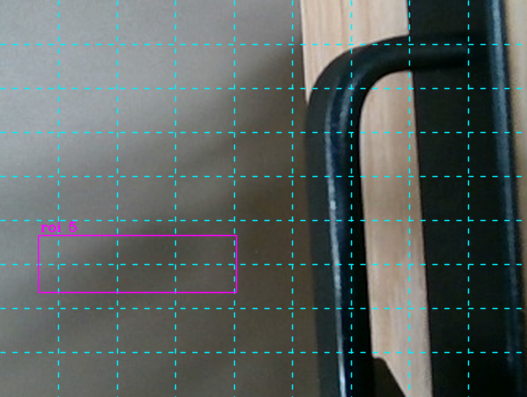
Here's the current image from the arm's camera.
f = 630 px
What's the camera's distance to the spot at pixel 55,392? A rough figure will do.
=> 36 cm.
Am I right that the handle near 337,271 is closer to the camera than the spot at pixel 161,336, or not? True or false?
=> True.
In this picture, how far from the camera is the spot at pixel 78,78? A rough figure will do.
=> 34 cm.
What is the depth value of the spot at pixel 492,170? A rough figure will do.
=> 13 cm.
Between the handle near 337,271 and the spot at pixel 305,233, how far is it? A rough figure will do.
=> 27 cm.
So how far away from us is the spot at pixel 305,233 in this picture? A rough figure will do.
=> 40 cm.
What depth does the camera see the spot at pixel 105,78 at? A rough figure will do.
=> 34 cm.
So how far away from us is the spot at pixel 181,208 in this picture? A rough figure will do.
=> 37 cm.
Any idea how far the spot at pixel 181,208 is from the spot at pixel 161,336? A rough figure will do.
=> 8 cm.
